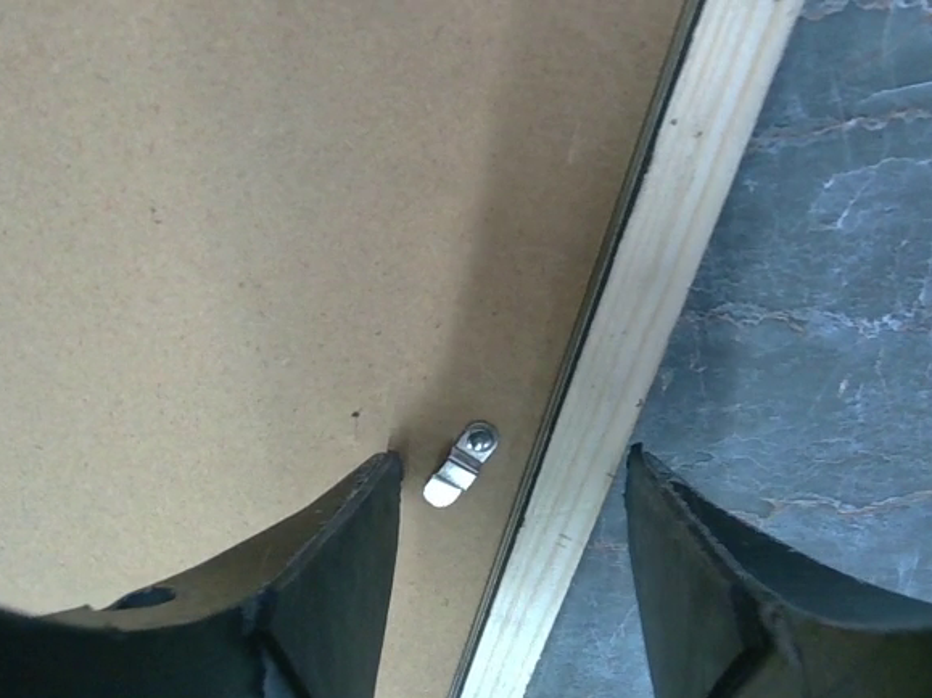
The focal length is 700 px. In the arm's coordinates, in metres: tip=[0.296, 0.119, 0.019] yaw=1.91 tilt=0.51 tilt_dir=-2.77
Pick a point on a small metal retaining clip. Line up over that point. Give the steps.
Small metal retaining clip: at (461, 463)
Going straight down, the gripper lands at: (512, 453)
Error right in the image ≈ -0.011 m
Error up in the image ≈ -0.001 m
Image right, in the arm's axes = (cos(yaw), sin(yaw)) = (cos(1.91), sin(1.91)) = (-0.333, 0.943)
Image up, in the arm's axes = (-sin(yaw), cos(yaw)) = (-0.943, -0.333)
Move = error right × image right + error up × image up = -0.011 × (-0.333, 0.943) + (-0.001) × (-0.943, -0.333) = (0.005, -0.010) m
Target = tip + move = (0.296, 0.119) + (0.005, -0.010) = (0.301, 0.109) m
Length of the move = √(0.005² + (-0.010)²) = 0.011 m
Lined up before the move (within 0.02 m)? 0.011 < 0.02, so yes
